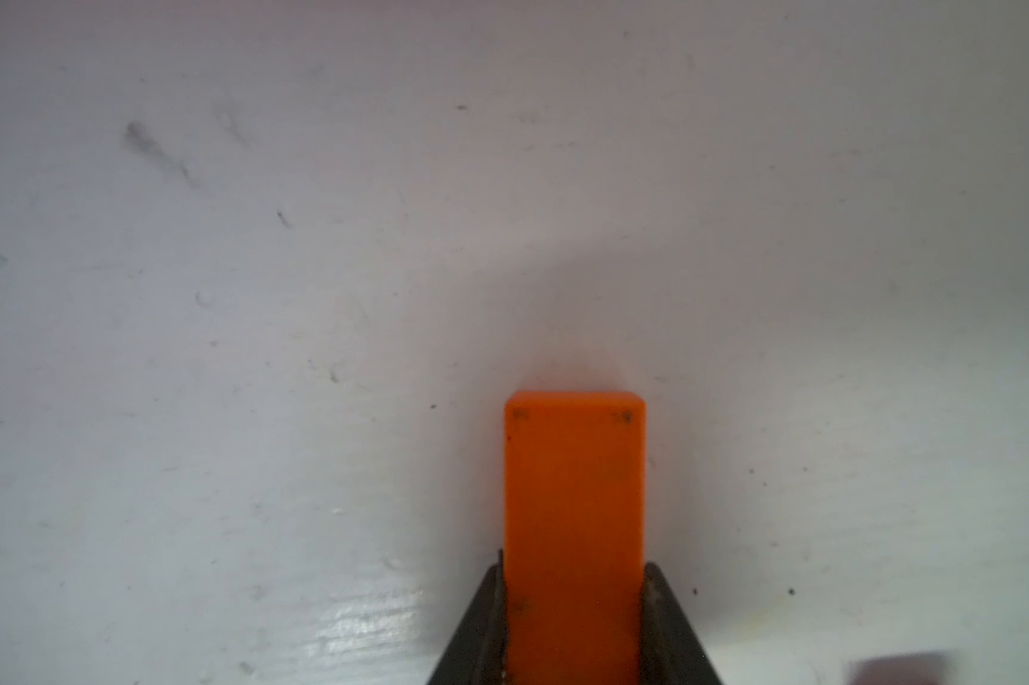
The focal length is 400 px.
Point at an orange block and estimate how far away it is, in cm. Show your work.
Pixel: (582, 562)
Endpoints: (504, 554), (642, 556)
Size in pixels = √((642 - 504)² + (556 - 554)²) = 138 px
Actual size ≈ 2.6 cm
Distance = focal length · actual size / size in pixels = 400 · 2.6 / 138 = 7.5 cm
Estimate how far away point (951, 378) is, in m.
0.100
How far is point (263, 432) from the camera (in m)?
0.085
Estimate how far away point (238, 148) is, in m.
0.081
